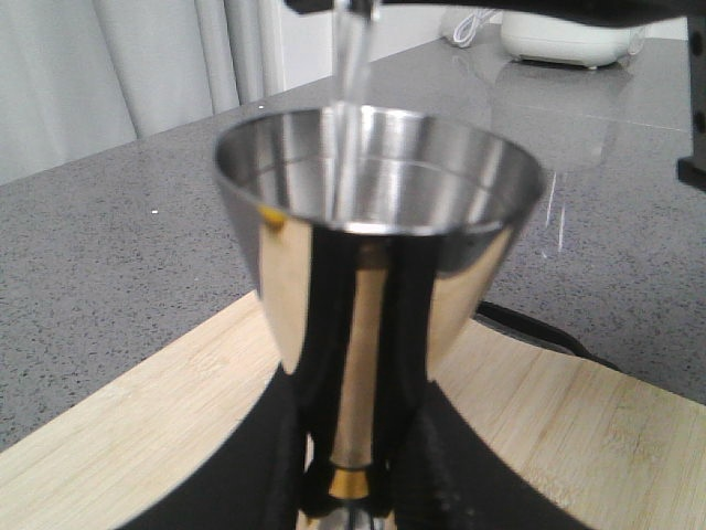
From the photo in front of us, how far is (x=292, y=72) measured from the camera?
787mm

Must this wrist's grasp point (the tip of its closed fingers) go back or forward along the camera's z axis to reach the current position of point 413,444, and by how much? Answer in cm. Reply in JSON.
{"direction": "back", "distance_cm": 3.6}

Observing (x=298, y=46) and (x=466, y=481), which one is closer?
(x=466, y=481)

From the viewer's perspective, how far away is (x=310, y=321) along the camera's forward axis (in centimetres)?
7.1

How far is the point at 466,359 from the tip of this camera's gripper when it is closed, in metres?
0.169

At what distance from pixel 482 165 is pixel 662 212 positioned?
1.348ft

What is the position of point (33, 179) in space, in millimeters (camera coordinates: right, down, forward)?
(-301, -60, 517)

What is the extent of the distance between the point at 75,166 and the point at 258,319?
1.140ft

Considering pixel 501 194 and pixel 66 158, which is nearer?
pixel 501 194

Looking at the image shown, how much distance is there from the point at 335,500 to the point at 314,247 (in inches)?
1.23

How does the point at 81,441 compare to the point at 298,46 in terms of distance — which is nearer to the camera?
the point at 81,441

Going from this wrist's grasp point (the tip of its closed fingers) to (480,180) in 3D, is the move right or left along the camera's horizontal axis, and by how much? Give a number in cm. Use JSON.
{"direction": "right", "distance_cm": 2.5}

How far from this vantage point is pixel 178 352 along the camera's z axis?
280mm

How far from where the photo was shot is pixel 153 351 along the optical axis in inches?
12.16

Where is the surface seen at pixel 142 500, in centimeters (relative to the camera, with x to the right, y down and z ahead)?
(-8.1, 9.9, 21.0)

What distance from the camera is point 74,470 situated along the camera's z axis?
0.222 meters

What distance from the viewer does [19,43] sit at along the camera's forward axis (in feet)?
1.608

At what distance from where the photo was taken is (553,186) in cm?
49.5

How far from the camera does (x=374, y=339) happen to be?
0.070m

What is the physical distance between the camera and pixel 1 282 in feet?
1.213

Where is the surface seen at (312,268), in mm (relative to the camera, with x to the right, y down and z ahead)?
(-5, 3, 64)

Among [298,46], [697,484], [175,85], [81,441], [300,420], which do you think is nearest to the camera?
[300,420]

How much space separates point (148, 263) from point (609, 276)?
319 millimetres

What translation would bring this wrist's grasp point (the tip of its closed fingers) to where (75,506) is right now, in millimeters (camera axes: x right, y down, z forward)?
(-105, 67, 93)

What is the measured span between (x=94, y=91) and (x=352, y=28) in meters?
0.518

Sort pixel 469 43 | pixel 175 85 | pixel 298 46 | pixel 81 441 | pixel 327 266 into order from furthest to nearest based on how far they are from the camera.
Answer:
pixel 469 43, pixel 298 46, pixel 175 85, pixel 81 441, pixel 327 266

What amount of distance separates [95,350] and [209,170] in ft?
0.844
